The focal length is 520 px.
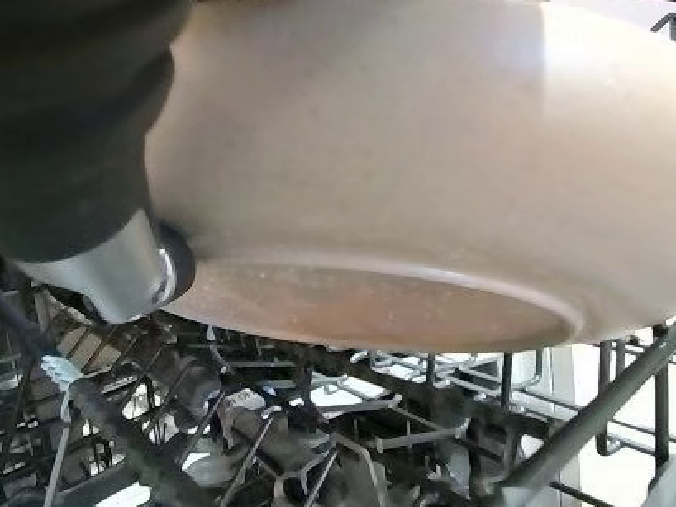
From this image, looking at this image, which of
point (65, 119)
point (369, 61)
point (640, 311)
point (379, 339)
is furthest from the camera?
point (379, 339)

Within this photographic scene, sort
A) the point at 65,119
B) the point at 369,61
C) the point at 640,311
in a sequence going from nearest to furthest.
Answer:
1. the point at 65,119
2. the point at 369,61
3. the point at 640,311

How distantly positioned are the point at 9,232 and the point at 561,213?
8.9 cm

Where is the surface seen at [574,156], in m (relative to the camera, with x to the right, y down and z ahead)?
(0.039, -0.016, 0.096)

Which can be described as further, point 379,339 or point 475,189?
point 379,339

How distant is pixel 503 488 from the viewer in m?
0.19

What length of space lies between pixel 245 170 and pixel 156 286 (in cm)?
2.9

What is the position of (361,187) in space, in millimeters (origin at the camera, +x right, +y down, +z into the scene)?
(4, -11, 92)

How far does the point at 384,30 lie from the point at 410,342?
144 millimetres

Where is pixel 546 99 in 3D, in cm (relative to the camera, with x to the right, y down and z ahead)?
(3.3, -2.5, 9.3)

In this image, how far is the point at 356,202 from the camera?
9.2 cm

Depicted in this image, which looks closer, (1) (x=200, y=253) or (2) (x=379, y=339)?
(1) (x=200, y=253)

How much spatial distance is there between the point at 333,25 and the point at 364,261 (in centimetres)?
4.1

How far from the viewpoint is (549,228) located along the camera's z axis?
10.0 cm

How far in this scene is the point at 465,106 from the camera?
91 millimetres

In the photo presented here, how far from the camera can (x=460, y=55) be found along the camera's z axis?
0.296 feet

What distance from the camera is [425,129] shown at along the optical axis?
0.09 meters

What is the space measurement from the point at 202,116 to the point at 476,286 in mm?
59

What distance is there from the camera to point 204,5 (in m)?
0.09

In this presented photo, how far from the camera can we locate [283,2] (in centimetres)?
9.0

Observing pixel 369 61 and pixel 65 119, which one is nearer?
pixel 65 119

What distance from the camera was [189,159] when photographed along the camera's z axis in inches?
3.68

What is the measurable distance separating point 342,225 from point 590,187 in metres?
0.04
